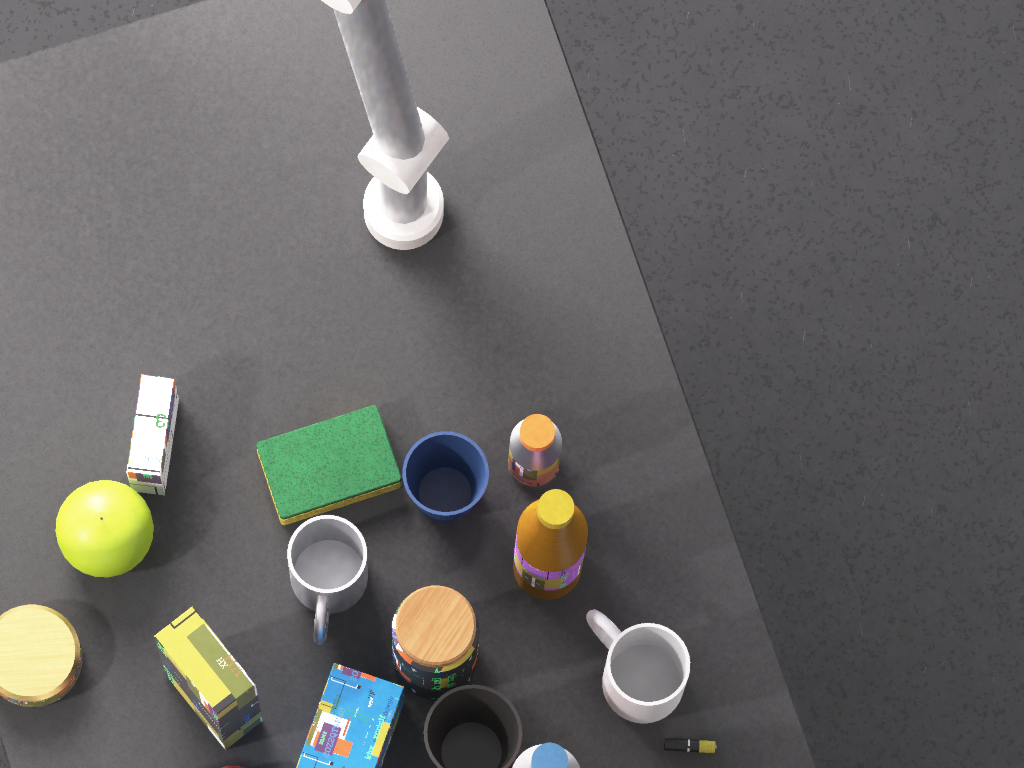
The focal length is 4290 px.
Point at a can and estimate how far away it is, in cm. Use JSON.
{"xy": [37, 656], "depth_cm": 368.0}
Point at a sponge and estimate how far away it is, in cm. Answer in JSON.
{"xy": [329, 465], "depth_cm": 373.4}
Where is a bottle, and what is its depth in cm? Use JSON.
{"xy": [534, 452], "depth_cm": 366.0}
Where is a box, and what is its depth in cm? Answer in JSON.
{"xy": [209, 677], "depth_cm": 354.0}
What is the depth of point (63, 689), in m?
3.679
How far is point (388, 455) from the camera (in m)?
3.737
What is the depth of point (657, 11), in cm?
454.1
